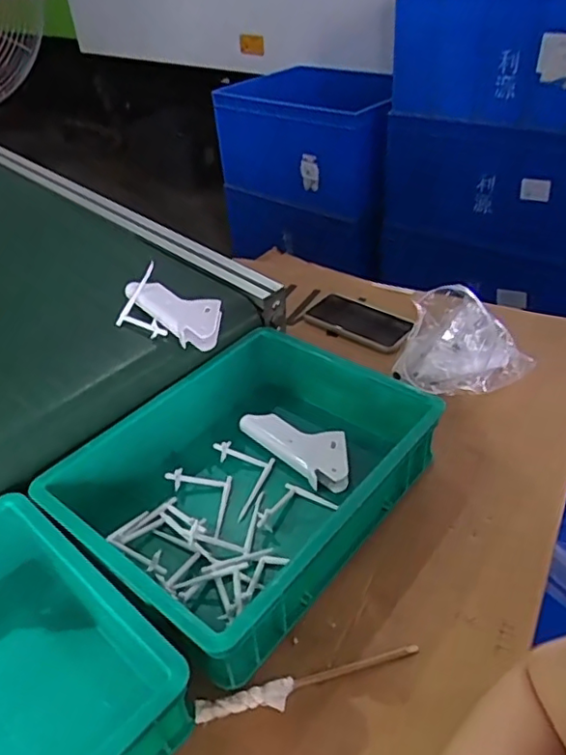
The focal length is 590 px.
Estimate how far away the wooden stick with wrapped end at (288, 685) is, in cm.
48.1
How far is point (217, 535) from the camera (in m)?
0.567
